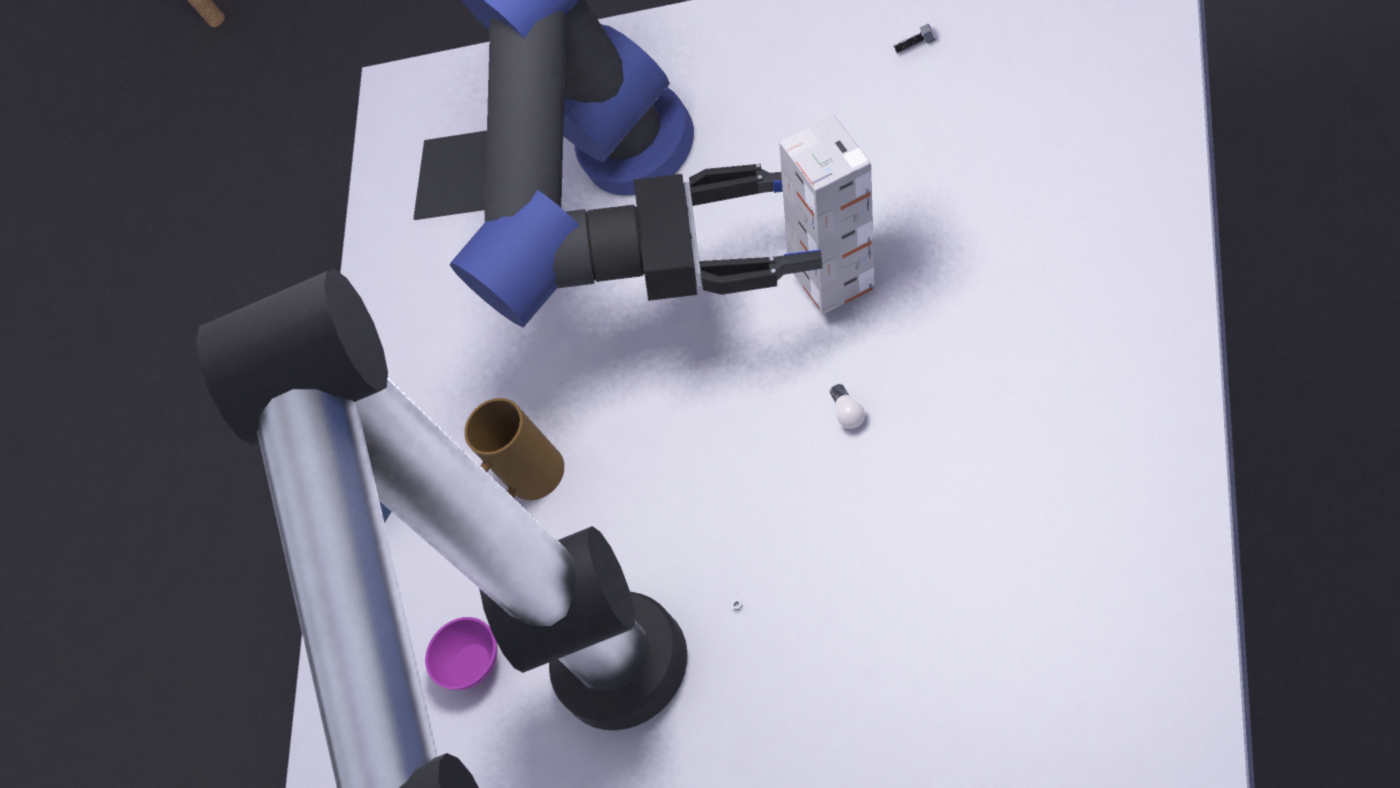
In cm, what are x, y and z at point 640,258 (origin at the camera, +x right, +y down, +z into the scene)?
(-6.0, -13.7, 292.5)

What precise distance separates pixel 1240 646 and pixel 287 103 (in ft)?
6.90

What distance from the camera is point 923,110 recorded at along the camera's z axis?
3121mm

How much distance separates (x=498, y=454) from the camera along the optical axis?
117.33 inches

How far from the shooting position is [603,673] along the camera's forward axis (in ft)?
9.34

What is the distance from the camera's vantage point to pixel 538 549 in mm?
2660

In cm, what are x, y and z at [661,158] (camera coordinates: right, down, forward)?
(-4.2, -25.9, 317.6)

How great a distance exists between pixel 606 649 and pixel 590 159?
2.114ft

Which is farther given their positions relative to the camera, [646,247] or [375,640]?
[646,247]

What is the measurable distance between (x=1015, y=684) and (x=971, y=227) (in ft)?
1.72

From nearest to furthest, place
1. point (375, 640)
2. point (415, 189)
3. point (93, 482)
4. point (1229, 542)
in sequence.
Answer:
point (375, 640) → point (1229, 542) → point (415, 189) → point (93, 482)

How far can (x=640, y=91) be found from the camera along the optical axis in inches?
122.76

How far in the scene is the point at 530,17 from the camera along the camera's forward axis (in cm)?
291.9

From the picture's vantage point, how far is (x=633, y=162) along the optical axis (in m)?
3.19

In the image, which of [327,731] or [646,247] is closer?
[327,731]

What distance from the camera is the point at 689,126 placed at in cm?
320.5

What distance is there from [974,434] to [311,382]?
0.86 metres
